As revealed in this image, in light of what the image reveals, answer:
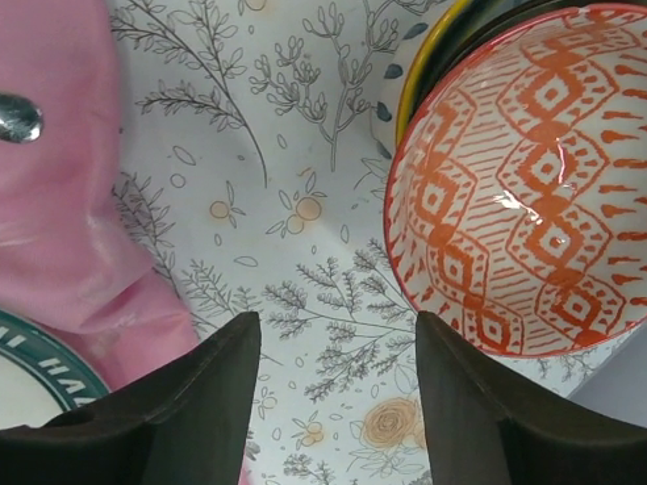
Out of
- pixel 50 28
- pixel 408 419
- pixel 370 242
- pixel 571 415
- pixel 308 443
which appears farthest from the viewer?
pixel 408 419

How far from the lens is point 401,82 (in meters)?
0.191

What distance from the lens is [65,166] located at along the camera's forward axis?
195mm

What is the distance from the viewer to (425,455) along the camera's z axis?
345 mm

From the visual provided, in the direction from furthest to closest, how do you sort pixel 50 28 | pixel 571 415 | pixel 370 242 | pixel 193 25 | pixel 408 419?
pixel 408 419, pixel 370 242, pixel 193 25, pixel 50 28, pixel 571 415

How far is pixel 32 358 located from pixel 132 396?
0.163 metres

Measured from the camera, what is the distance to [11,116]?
193 mm

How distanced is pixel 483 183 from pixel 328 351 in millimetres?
133

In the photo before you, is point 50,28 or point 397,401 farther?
point 397,401

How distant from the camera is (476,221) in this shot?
8.16 inches

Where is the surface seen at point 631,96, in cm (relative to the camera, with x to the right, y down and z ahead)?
(10.7, -5.1, 17.6)

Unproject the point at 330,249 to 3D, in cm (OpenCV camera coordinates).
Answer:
(0.4, 0.3, 26.2)

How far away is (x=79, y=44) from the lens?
0.187m

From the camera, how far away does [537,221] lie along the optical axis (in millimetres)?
208

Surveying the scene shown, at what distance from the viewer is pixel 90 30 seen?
0.185 meters

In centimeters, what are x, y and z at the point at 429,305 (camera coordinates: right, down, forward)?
(3.6, 2.2, 17.5)

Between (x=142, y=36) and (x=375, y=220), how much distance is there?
133 millimetres

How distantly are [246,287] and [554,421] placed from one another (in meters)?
0.198

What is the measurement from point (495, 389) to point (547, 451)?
35 mm

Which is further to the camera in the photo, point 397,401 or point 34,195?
point 397,401

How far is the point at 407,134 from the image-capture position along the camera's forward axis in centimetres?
14.6

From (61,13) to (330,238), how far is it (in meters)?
0.145
